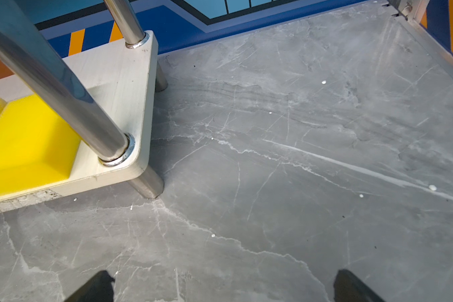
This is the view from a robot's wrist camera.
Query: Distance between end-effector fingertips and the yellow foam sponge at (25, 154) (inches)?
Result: Around 6.5 in, I'd say.
